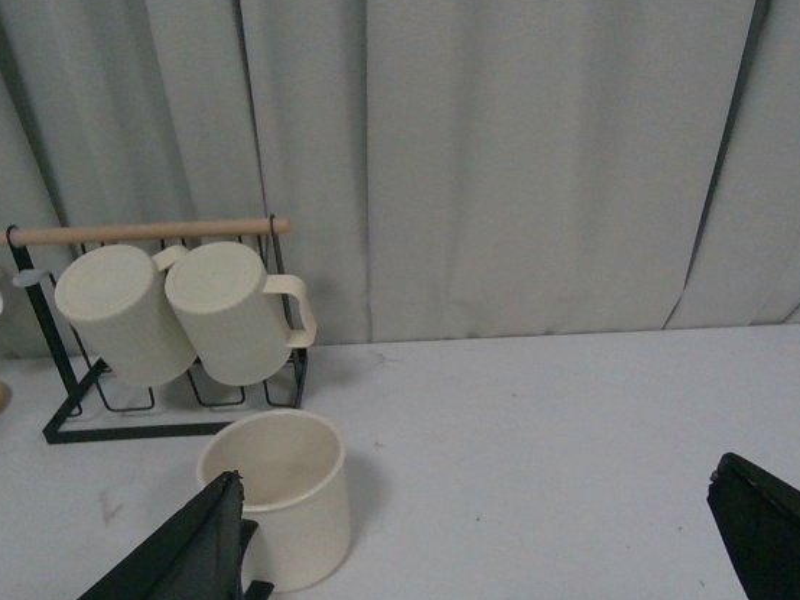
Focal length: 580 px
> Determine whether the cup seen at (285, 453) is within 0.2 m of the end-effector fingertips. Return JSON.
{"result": false}
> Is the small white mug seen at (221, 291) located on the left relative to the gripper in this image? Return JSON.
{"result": true}
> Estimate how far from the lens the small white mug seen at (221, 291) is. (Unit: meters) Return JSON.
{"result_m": 0.427}
